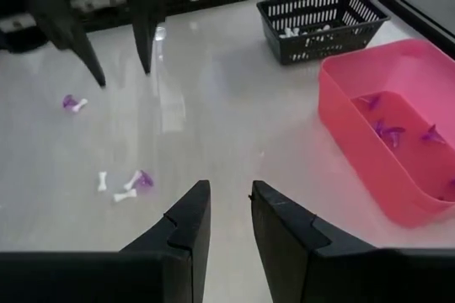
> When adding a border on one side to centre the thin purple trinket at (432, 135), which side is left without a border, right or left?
left
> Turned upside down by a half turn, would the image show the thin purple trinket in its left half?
yes
